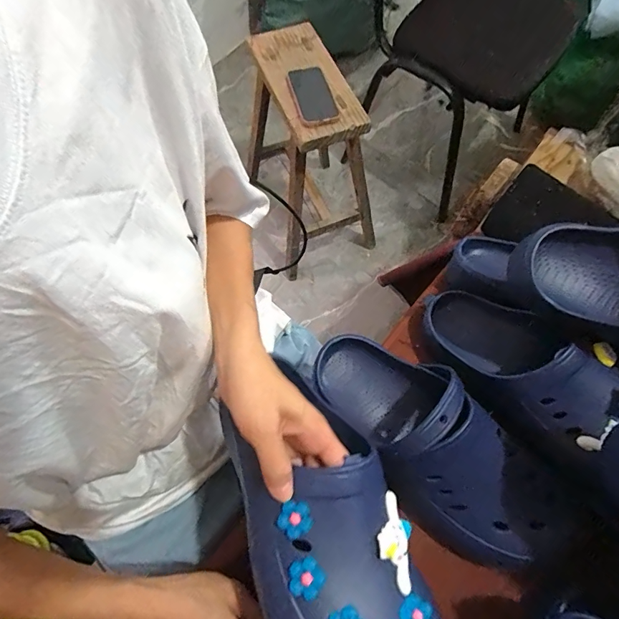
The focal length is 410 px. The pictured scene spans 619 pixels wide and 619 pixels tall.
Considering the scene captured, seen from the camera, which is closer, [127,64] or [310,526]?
[127,64]

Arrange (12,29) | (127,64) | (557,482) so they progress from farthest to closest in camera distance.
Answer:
(557,482) > (127,64) > (12,29)

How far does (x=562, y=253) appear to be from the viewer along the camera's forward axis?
394 millimetres

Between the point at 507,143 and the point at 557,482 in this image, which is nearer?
the point at 557,482

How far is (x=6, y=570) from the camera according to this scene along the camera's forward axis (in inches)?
13.18

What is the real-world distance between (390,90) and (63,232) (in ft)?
5.835

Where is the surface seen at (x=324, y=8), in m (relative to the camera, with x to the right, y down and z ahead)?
(0.061, -1.187, 1.612)

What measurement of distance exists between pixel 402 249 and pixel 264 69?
2.264ft

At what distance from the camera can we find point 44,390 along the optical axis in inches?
9.42

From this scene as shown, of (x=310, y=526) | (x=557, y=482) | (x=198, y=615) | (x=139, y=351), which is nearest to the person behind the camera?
(x=139, y=351)

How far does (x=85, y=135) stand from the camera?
19.6cm

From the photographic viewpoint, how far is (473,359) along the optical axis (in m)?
0.476

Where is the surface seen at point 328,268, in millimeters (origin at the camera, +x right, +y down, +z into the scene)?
(61, -131, 1305)

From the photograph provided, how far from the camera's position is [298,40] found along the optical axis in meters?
0.990

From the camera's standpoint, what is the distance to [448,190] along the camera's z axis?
50.53 inches

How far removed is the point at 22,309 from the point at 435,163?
1.660 m

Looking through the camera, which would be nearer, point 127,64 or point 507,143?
point 127,64

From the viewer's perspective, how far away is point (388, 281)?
2.123 feet

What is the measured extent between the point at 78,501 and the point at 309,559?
0.923 feet

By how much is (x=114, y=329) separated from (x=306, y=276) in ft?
3.485

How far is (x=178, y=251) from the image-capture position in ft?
0.903

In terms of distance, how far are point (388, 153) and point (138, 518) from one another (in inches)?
55.67

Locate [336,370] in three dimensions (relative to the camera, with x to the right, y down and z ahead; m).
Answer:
(0.031, 0.070, 0.475)
